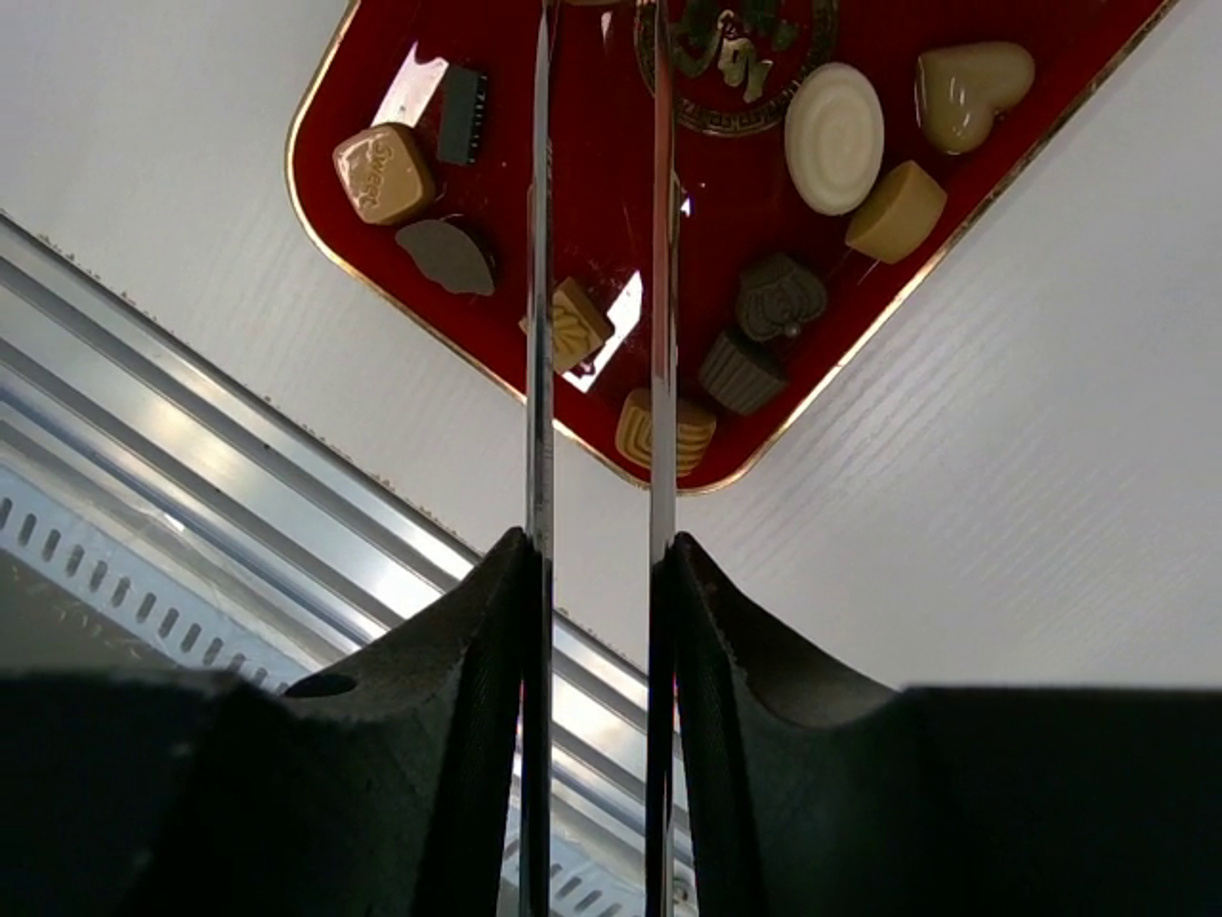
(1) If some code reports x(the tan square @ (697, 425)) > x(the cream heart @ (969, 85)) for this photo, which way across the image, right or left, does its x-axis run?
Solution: Left
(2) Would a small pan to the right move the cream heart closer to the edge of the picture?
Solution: No
